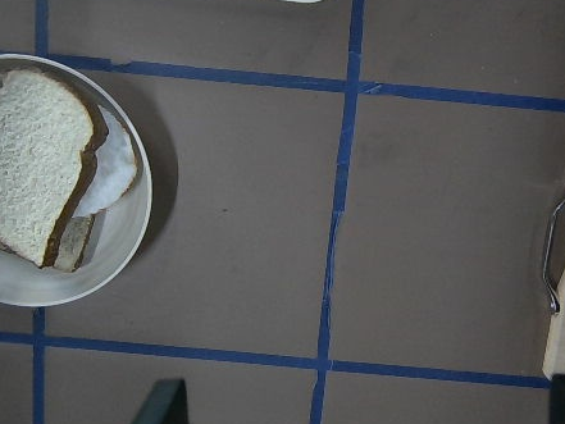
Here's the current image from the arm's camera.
**Question:** Farther one, pixel column 19, row 369 or pixel column 561, row 158?
**Answer:** Pixel column 19, row 369.

**Question:** Give an estimate of the distance between pixel column 19, row 369 and pixel column 23, row 227. [inches]
**Answer:** 5.9 inches.

**Question:** Compute the norm of the vector from pixel column 484, row 113 to pixel column 286, row 264. [inches]
**Answer:** 7.9 inches.

**Question:** Range to pixel column 499, row 341? [inches]
**Answer:** 19.7 inches.

**Question:** What is the direct line distance between pixel column 499, row 341 and pixel column 561, row 158? [inches]
**Answer:** 6.4 inches.

